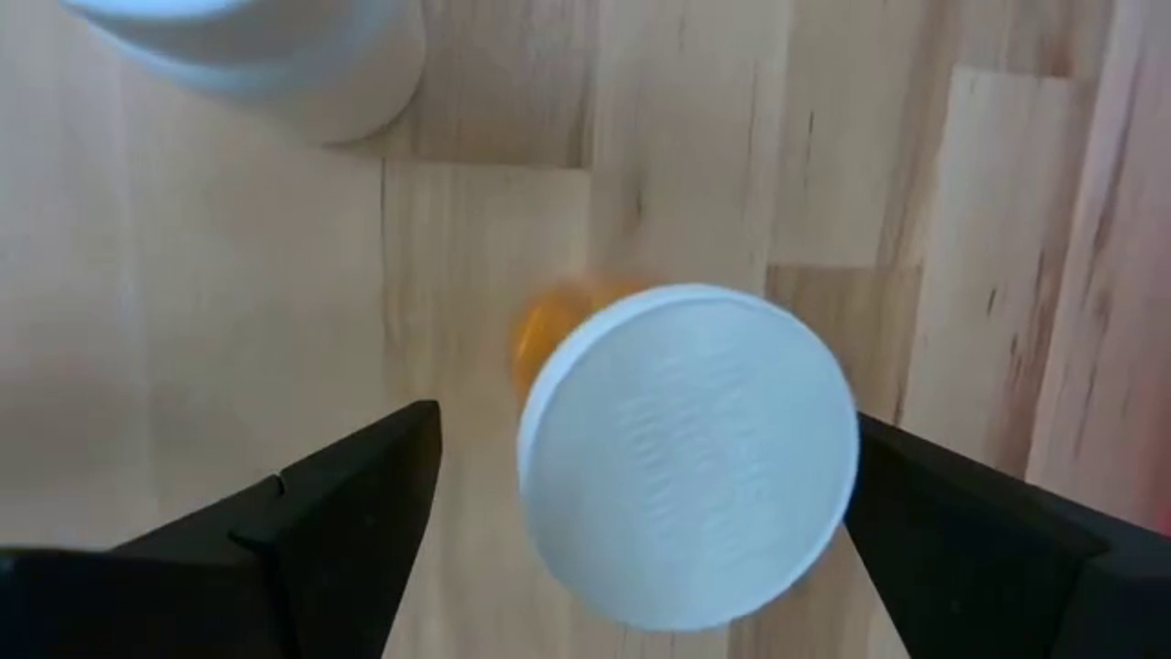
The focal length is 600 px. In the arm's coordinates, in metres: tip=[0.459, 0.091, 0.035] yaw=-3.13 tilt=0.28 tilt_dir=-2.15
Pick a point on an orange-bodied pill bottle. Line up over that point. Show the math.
Orange-bodied pill bottle: at (687, 460)
Spot straight below the gripper: (645, 439)
Gap right in the image ~ -0.003 m
Gap up in the image ~ 0.008 m, ignoring height (the point only appears below the landing spot because of the viewpoint)
Image right, in the arm's axes = (cos(yaw), sin(yaw)) = (cos(-3.13), sin(-3.13)) = (-1.000, -0.012)
Image up, in the arm's axes = (-sin(yaw), cos(yaw)) = (0.012, -1.000)
Move = gap right * image right + gap up * image up = -0.003 * (-1.000, -0.012) + 0.008 * (0.012, -1.000) = (0.003, -0.008) m
New position = tip + move = (0.459, 0.091) + (0.003, -0.008) = (0.462, 0.083) m
Distance to move = sqrt(0.003**2 + (-0.008)**2) = 0.009 m
Lined up to begin with (within 0.02 m)? 0.009 < 0.02, so yes
